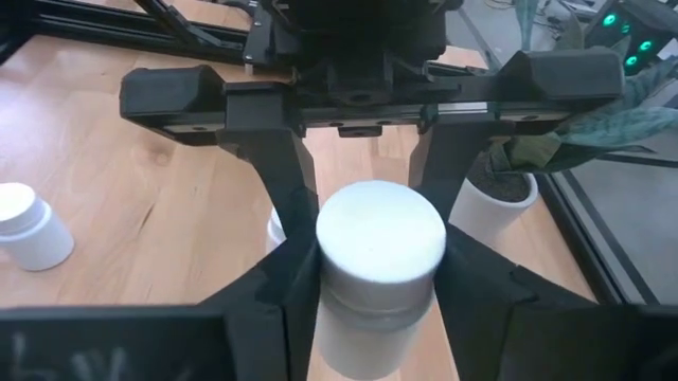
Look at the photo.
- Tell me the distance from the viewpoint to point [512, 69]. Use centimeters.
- Somewhere near 12.4 cm.
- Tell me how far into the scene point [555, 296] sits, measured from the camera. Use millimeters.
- Around 62 mm.
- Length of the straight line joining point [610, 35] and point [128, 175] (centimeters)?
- About 371.4 cm.
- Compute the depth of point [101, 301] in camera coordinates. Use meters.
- It's roughly 0.275 m from the lens.
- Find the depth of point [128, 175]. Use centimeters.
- The depth is 35.6 cm.
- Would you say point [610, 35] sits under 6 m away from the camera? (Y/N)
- Y
